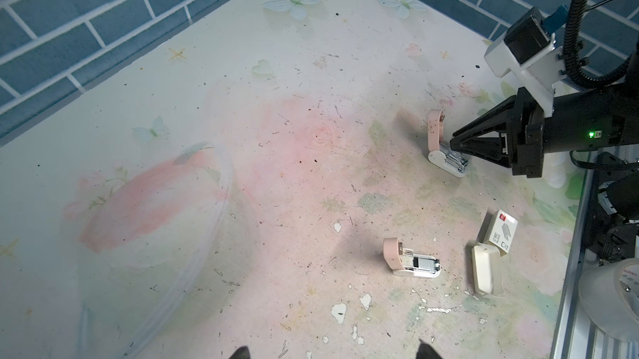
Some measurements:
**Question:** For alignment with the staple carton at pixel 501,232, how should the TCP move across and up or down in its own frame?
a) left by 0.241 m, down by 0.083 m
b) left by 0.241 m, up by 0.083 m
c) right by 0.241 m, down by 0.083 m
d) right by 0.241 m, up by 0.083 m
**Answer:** c

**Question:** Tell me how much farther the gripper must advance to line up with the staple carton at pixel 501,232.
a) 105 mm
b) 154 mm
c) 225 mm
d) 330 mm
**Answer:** c

